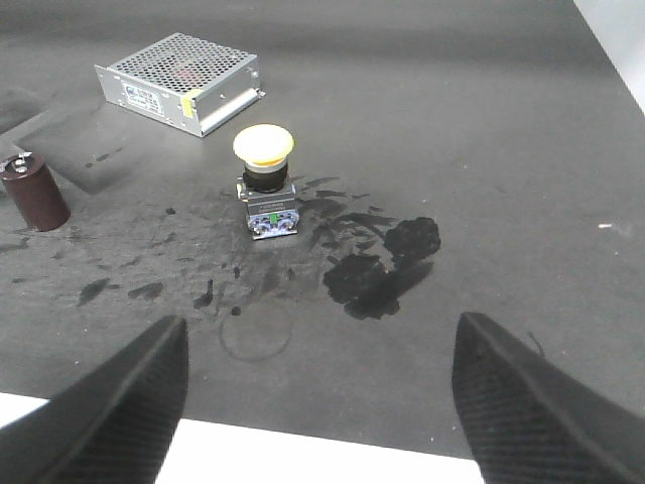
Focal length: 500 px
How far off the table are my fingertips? 151 mm
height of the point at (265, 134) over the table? 75 mm
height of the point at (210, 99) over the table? 28 mm
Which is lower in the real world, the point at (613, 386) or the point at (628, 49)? the point at (613, 386)
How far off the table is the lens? 255 mm
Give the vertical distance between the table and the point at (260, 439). 22 mm
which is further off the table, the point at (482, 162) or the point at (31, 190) the point at (31, 190)
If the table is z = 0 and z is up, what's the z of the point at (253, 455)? 22 mm
